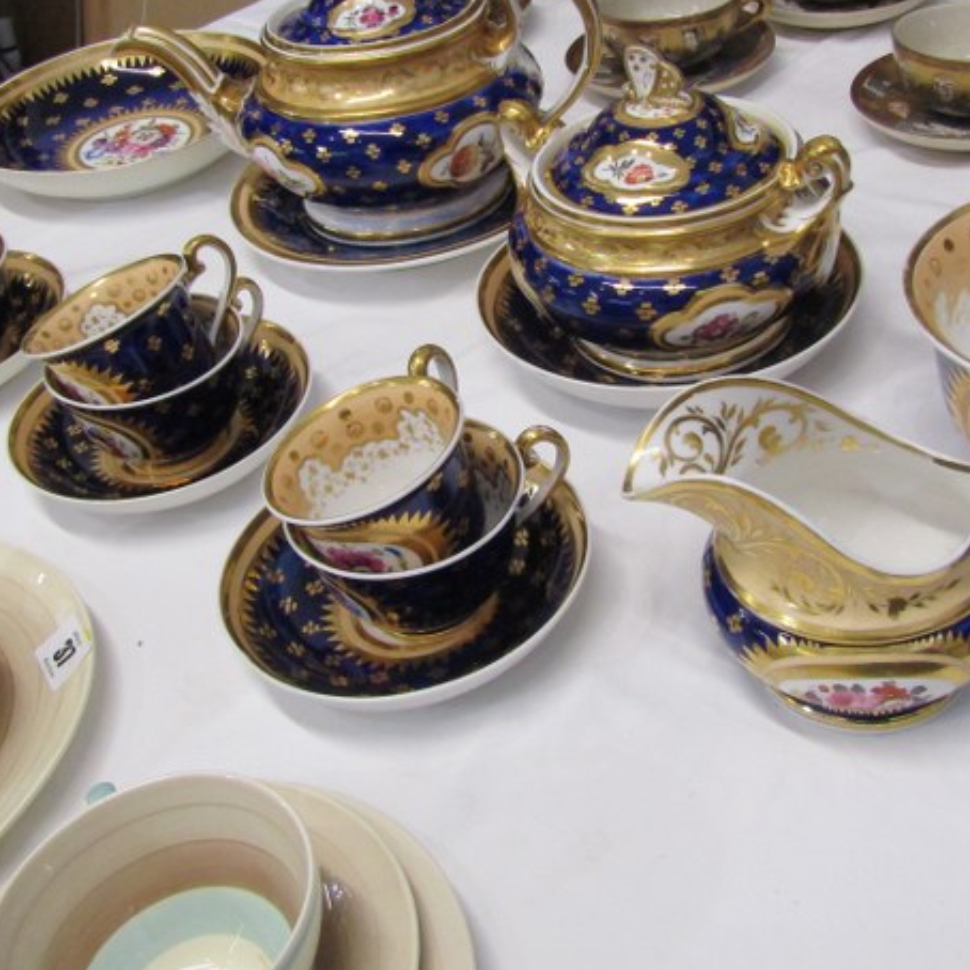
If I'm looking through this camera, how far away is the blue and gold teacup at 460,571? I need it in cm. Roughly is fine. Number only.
75
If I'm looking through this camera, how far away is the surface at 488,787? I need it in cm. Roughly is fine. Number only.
73
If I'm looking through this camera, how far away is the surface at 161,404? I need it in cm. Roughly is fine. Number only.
86
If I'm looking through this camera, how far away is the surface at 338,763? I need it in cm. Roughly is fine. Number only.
75
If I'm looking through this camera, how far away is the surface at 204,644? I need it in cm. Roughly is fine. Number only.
81
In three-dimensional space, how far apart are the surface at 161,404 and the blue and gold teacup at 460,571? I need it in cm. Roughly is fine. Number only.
19
